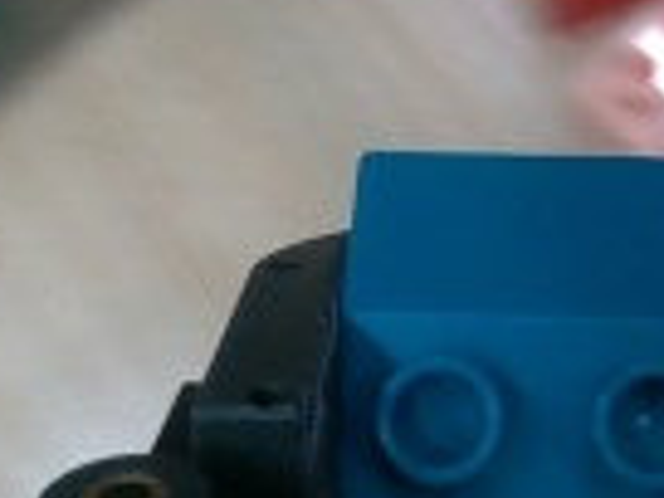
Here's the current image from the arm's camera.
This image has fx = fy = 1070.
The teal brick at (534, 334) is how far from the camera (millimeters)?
82 mm

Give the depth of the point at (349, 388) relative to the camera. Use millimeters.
86 mm

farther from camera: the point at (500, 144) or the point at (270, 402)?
The point at (500, 144)

